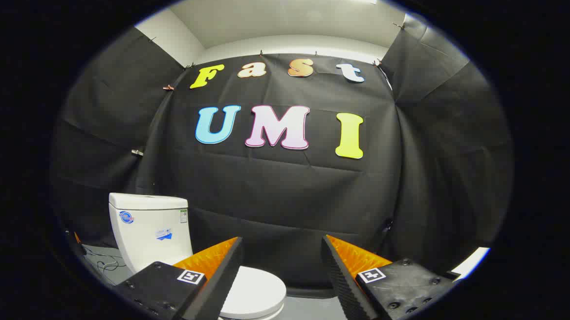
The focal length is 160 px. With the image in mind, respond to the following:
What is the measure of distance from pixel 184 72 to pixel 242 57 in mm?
716

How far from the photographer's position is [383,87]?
3.340 feet

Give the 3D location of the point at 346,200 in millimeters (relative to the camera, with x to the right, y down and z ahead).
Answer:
(323, 238, 772)

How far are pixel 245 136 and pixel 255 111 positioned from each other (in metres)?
0.212

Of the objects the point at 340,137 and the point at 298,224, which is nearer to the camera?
the point at 298,224

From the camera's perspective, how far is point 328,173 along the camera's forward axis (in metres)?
0.830

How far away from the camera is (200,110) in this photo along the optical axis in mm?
1074

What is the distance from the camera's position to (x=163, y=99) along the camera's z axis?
1097mm

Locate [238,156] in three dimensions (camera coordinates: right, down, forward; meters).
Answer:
(-0.273, -0.024, 0.912)

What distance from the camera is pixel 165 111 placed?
3.655ft

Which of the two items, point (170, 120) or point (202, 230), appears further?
point (170, 120)

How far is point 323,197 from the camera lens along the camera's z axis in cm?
79.0

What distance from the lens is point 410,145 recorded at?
0.761m

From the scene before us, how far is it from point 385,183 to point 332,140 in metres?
0.425

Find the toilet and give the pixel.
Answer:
[252,294]

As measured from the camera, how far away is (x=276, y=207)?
79.4cm

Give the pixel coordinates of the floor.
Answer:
(309,316)

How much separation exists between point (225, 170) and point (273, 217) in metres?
0.414

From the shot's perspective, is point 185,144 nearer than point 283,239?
No
